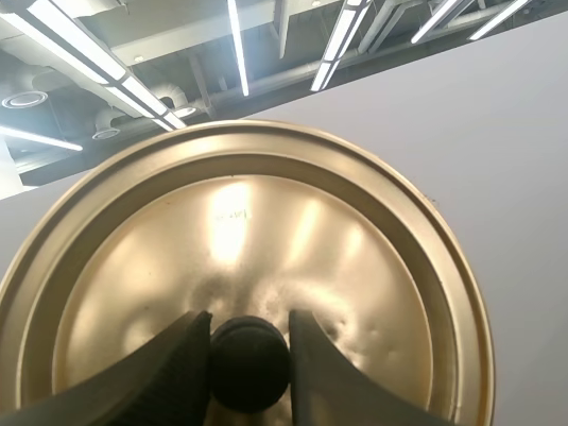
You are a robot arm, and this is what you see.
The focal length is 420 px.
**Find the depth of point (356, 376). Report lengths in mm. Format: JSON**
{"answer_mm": 81}

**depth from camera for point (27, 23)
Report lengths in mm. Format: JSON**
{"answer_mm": 2073}

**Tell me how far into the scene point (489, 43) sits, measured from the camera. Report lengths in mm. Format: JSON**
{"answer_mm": 556}

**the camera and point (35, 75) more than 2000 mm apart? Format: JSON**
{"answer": true}

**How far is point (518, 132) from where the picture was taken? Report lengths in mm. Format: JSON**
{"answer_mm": 561}

